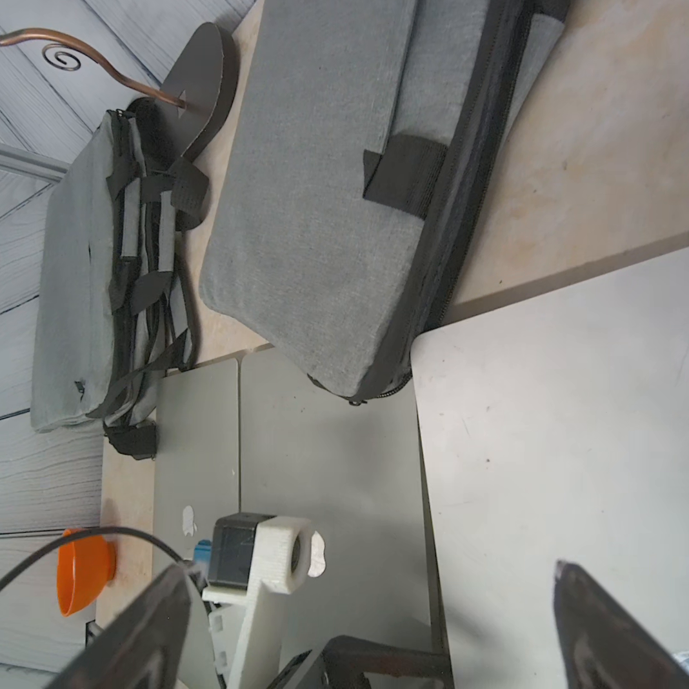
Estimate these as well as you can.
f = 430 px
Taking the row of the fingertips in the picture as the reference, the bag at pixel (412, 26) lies above it.
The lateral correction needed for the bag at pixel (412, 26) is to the right.
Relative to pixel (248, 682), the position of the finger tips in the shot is higher.
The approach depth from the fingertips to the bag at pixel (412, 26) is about 22.7 cm.
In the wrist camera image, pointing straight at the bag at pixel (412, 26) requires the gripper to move up.
